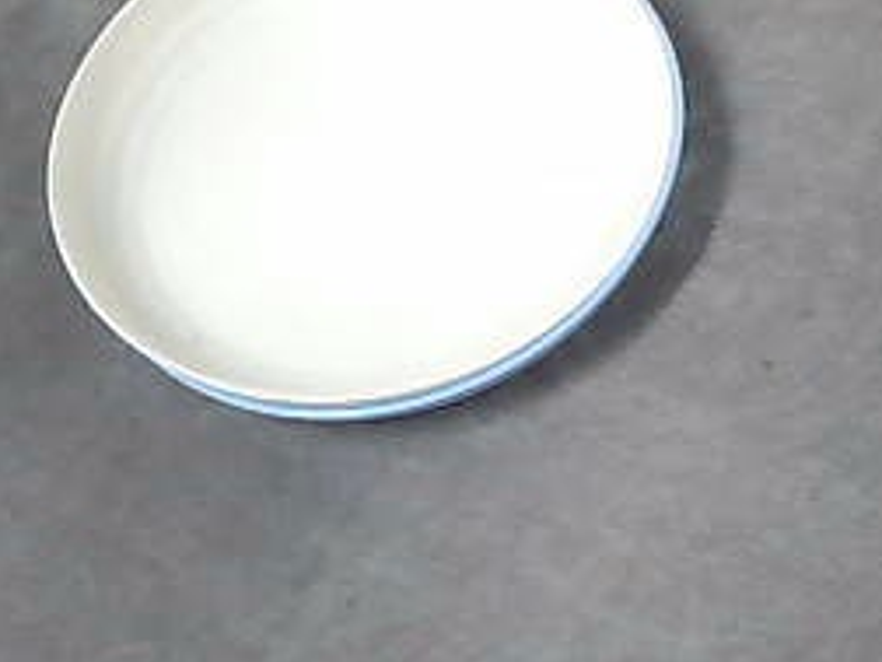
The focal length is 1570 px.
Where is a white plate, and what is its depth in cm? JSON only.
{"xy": [365, 152], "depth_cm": 52.7}
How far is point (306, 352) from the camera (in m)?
0.490
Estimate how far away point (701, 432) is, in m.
0.455
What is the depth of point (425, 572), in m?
0.452
